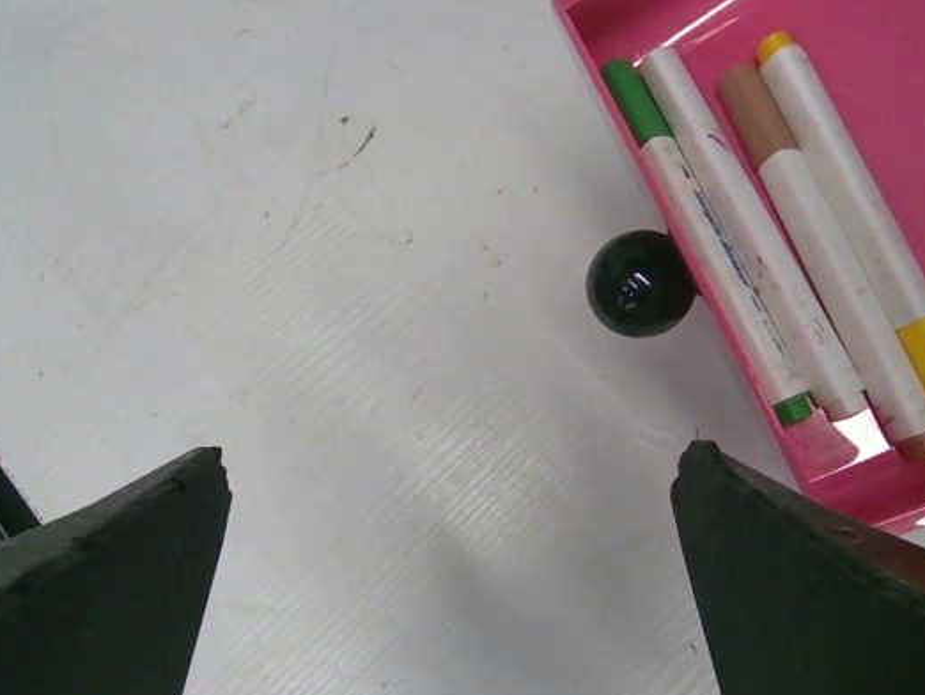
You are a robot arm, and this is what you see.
If the right side of the image is trimmed away right up to the gripper, is the black knob removed?
Yes
If a tag for the gripper must sit beside it facing the black knob, should it go on the gripper's left or right side?
Right
